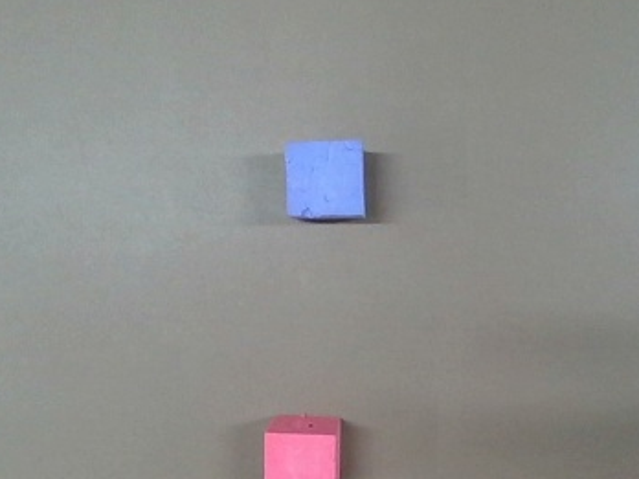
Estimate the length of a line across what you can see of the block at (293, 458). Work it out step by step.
Real size ≈ 6.1 cm
Endpoints: (265, 458), (338, 458)
Apparent size = 338 − 265 = 73 px
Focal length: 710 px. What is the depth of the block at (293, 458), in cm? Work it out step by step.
Depth = focal length × real size ÷ apparent size = 710 × 6.1 ÷ 73 = 59.3 cm
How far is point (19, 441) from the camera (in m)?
0.66
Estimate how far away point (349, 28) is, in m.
0.61
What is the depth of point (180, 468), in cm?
65.9
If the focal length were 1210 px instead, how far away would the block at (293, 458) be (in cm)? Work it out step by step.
Depth = focal length × real size ÷ apparent size = 1210 × 6.1 ÷ 73 = 101.1 cm
